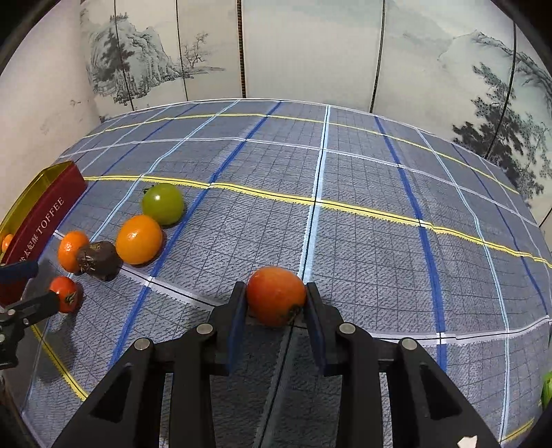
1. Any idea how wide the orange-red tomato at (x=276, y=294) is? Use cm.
3.0 centimetres
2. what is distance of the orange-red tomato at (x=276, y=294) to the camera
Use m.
0.100 metres
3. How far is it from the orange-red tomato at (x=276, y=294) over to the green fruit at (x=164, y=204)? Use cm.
11.2 centimetres
